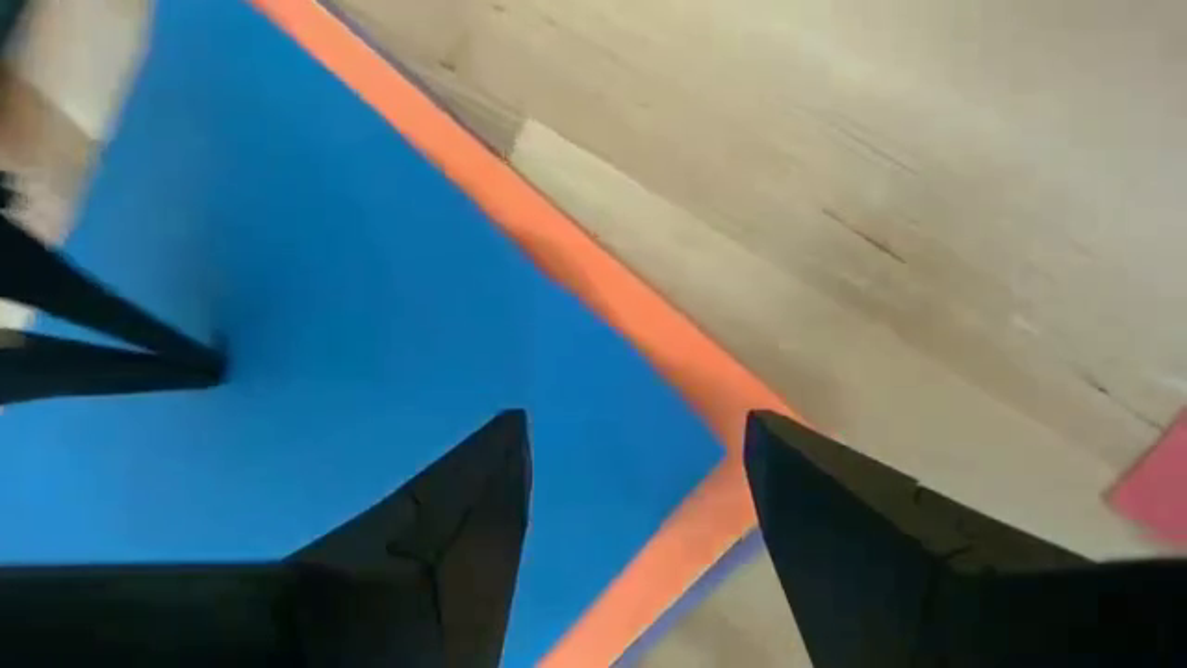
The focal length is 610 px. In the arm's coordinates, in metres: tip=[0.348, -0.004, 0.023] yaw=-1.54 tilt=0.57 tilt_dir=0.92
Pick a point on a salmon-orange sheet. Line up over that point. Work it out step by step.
Salmon-orange sheet: at (612, 279)
Spot straight below the gripper: (701, 418)
Gap right in the image ≈ -0.021 m
Gap up in the image ≈ 0.032 m
Image right, in the arm's axes = (cos(yaw), sin(yaw)) = (cos(-1.54), sin(-1.54)) = (0.031, -1.000)
Image up, in the arm's axes = (-sin(yaw), cos(yaw)) = (1.000, 0.031)
Move = gap right × image right + gap up × image up = -0.021 × (0.031, -1.000) + 0.032 × (1.000, 0.031) = (0.031, 0.022) m
Goal = tip + move = (0.348, -0.004) + (0.031, 0.022) = (0.379, 0.018) m
Length of the move = √(0.031² + 0.022²) = 0.038 m
Lined up already (within 0.02 m)? 0.038 ≥ 0.02, so no
